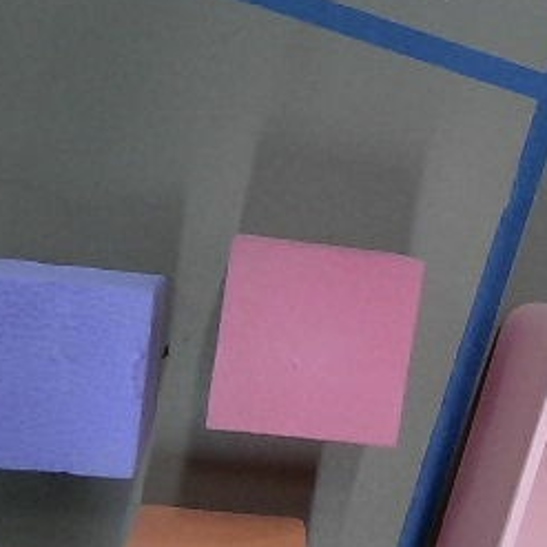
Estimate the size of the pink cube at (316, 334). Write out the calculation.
True size ≈ 6.0 cm
Edges: (302, 438), (328, 247)
Size in pixels = √((328 − 302)² + (438 − 247)²) = 193 px
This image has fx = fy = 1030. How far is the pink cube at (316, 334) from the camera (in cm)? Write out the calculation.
Depth = focal length × true size / size in pixels = 1030 × 6.0 / 193 = 32.0 cm
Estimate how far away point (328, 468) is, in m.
0.38
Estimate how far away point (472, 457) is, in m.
0.36
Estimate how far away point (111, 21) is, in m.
0.35
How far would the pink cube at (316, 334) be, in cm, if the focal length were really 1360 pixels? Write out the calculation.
Depth = focal length × true size / size in pixels = 1360 × 6.0 / 193 = 42.3 cm
